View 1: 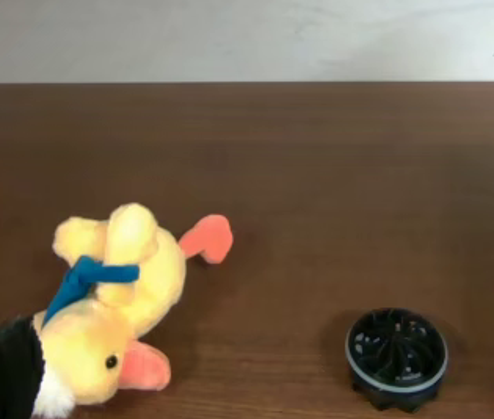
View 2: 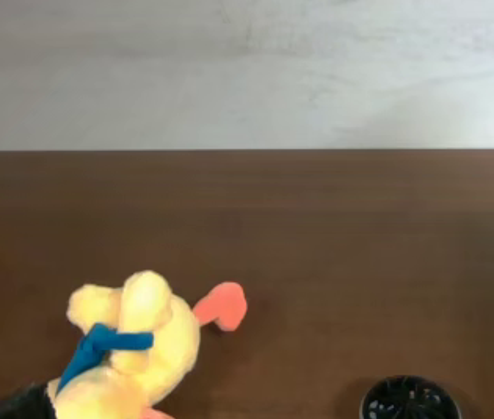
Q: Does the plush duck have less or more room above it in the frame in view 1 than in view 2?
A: less
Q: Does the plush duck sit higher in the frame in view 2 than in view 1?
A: no
